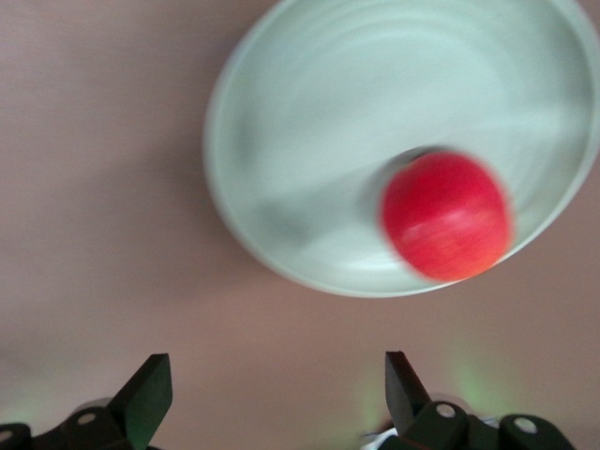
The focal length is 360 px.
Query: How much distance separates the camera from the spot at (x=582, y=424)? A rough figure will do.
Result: ~0.48 m
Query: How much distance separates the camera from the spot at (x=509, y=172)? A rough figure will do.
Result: ~0.24 m
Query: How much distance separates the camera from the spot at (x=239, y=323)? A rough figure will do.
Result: ~0.37 m
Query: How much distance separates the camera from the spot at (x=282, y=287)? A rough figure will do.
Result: ~0.33 m
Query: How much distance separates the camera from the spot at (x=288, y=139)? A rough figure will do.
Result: ~0.23 m
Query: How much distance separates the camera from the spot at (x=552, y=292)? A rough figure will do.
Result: ~0.32 m
